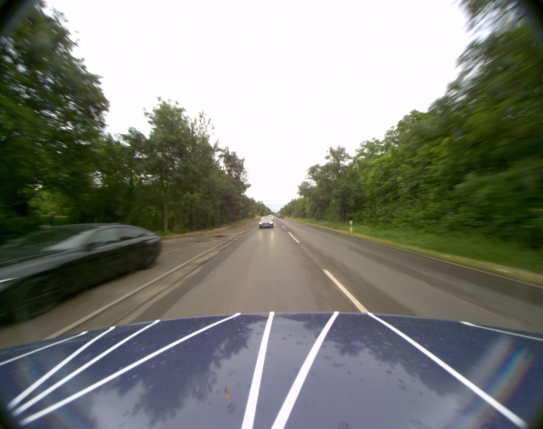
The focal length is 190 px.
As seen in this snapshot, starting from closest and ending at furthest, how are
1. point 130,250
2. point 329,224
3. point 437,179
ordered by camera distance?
point 130,250, point 437,179, point 329,224

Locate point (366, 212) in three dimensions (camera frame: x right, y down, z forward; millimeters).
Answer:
(9598, -414, 19515)

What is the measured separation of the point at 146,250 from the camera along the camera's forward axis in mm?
5676

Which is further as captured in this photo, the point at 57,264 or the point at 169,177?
the point at 169,177

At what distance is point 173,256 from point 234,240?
5.75 meters

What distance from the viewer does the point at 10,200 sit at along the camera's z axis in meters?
14.6

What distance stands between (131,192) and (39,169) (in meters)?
9.26

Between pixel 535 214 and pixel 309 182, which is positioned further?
pixel 309 182

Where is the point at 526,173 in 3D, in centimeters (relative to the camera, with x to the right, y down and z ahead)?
(867, -148, 652)

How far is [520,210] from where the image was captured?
7.70 metres

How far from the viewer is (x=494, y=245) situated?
7.72 metres

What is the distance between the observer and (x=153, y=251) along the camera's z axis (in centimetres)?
613

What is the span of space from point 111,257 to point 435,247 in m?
12.4

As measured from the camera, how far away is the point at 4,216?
15147 mm

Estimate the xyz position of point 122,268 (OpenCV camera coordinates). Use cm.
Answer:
(-379, 130, 481)

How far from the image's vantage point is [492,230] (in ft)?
26.8

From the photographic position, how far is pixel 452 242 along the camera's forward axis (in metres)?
8.99

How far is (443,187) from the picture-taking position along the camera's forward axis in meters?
11.9

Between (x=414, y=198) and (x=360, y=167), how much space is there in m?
11.4

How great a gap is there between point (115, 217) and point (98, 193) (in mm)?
2778

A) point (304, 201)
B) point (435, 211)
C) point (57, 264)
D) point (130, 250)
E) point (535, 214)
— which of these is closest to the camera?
point (57, 264)

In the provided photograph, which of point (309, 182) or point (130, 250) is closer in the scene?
point (130, 250)

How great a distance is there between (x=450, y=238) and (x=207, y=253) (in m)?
12.1
